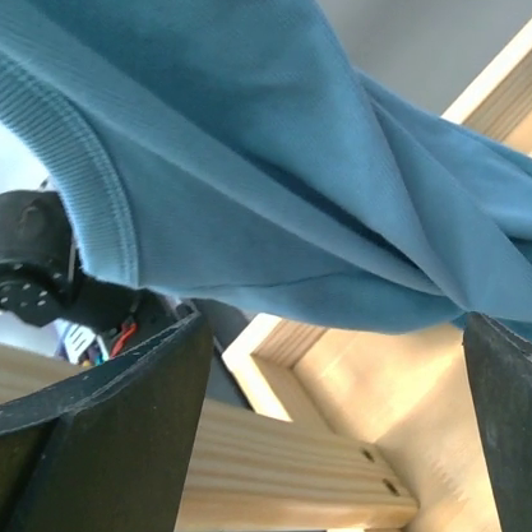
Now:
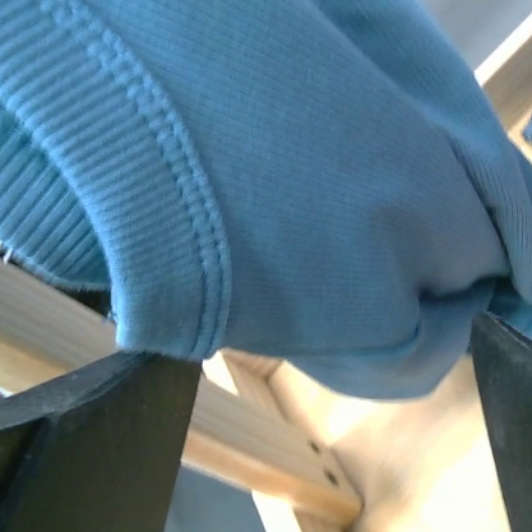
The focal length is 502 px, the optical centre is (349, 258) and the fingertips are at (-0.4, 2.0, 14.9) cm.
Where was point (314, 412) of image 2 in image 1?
[352, 405]
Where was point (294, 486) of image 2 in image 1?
[368, 515]
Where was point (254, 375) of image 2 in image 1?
[281, 367]
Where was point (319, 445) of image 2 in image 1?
[370, 451]
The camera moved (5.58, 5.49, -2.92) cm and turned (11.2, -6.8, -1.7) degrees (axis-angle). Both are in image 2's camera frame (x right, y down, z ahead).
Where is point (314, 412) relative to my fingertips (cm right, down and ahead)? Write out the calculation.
Match in image 1: (352, 405)
Lens distortion: small
Corrected for the turn = (352, 405) rotated by (-11.2, 6.8, 1.7) degrees = (408, 522)
Parallax in y = 522 - 412 = 110 px
Pixels from centre = 522 - 258 = 264 px
Depth = (focal length · move down - pixels from centre · move ahead) / parallax = (502 · 5.49 - 264 · (-2.92)) / 110 = (2755.98 - (-770.88)) / 110 = 3526.86 / 110 = 32.1 cm
Right of the camera = (x - centre x) · depth / focal length = (314 - 349) · 32.1 / 502 = -2.2 cm
Down from the camera = (y - centre y) · depth / focal length = (412 - 258) · 32.1 / 502 = 9.8 cm
From the fingertips = (right, down, depth) - fingertips = (-2.2, 9.8, 32.1) - (-0.4, 2.0, 14.9) = (-1.8, 7.8, 17.2) cm
Between the fingers? no
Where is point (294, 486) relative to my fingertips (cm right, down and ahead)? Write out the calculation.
Match in image 1: (368, 515)
Lens distortion: small
Corrected for the turn = (368, 515) rotated by (-11.2, 6.8, 1.7) degrees = (425, 660)
Parallax in y = 660 - 486 = 174 px
Pixels from centre = 660 - 258 = 402 px
Depth = (focal length · move down - pixels from centre · move ahead) / parallax = (502 · 5.49 - 402 · (-2.92)) / 174 = (2755.98 - (-1173.84)) / 174 = 3929.82 / 174 = 22.6 cm
Right of the camera = (x - centre x) · depth / focal length = (294 - 349) · 22.6 / 502 = -2.5 cm
Down from the camera = (y - centre y) · depth / focal length = (486 - 258) · 22.6 / 502 = 10.3 cm
From the fingertips = (right, down, depth) - fingertips = (-2.5, 10.3, 22.6) - (-0.4, 2.0, 14.9) = (-2.1, 8.3, 7.7) cm
Between the fingers? no
